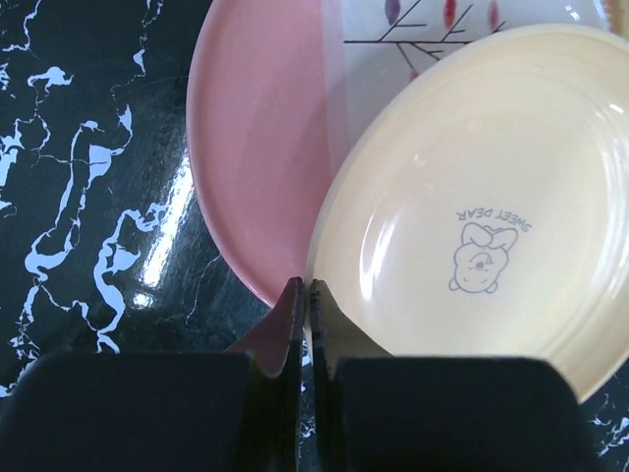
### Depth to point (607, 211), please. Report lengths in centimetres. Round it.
18

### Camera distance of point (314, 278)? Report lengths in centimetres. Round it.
14

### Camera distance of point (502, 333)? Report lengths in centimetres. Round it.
21

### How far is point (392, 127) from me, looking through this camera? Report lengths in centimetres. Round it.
16

